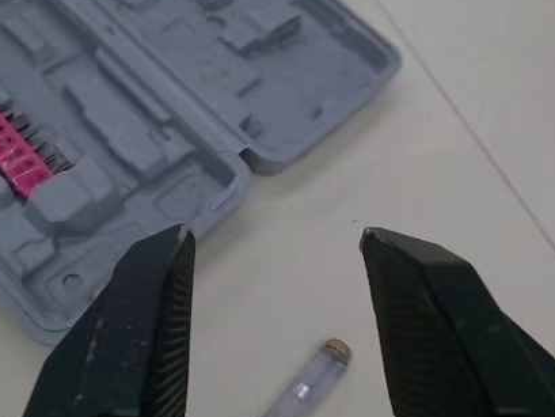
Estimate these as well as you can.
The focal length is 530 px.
the spot at pixel (204, 198)/the spot at pixel (514, 182) farther from lens:
spot at pixel (514, 182)
the spot at pixel (118, 181) z-depth (cm):
24
farther from lens, the spot at pixel (407, 412) or the spot at pixel (451, 152):
spot at pixel (451, 152)
